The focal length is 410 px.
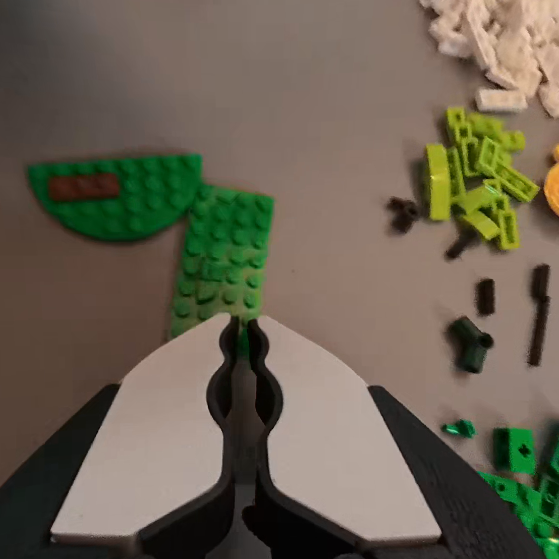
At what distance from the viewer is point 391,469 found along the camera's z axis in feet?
0.24

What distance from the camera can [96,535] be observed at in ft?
0.18

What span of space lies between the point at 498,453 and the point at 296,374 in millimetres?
107

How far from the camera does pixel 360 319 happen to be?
16.4cm

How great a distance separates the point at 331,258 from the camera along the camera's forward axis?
171mm

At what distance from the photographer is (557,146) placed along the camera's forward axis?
0.730 feet

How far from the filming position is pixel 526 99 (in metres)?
0.23

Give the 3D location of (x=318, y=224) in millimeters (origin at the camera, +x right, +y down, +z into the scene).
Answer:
(15, -21, 175)

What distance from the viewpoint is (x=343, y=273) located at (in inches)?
6.67

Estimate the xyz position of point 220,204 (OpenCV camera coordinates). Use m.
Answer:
(-0.024, -0.028, 0.164)

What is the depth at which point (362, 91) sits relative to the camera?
20.6 centimetres

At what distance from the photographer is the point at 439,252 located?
0.604 feet

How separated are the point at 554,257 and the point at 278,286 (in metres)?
0.13

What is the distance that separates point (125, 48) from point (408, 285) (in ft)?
0.51

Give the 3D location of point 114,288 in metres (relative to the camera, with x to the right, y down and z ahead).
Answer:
(-0.060, 0.004, 0.144)
